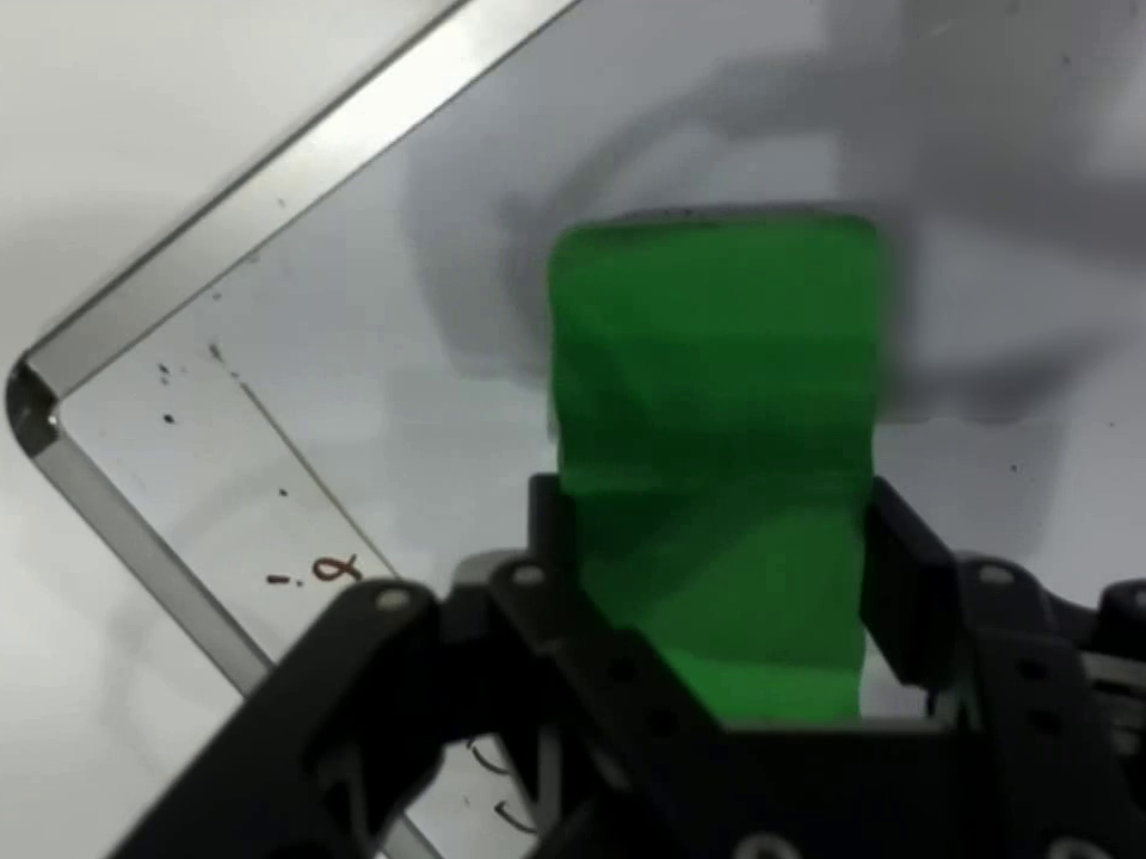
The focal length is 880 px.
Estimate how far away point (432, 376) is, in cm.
21.1
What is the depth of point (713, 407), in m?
0.142
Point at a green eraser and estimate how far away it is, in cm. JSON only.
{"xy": [716, 359], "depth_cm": 14.0}
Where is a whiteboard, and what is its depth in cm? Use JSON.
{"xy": [466, 465], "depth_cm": 21.8}
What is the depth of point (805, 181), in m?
0.183
